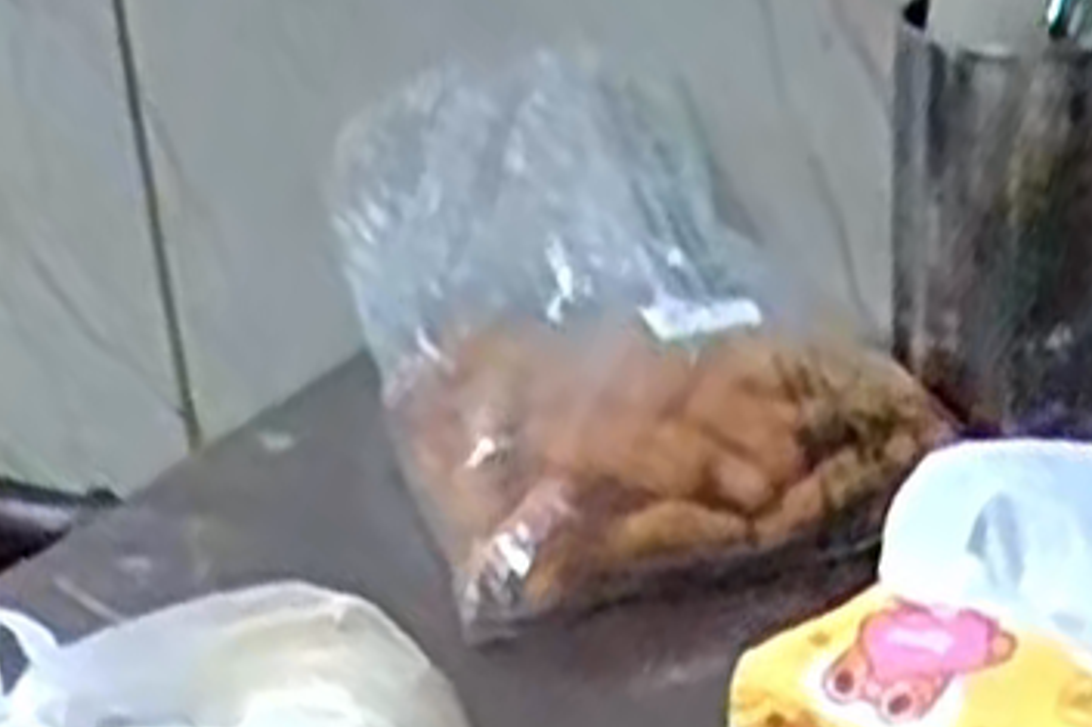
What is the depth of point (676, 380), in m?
0.781
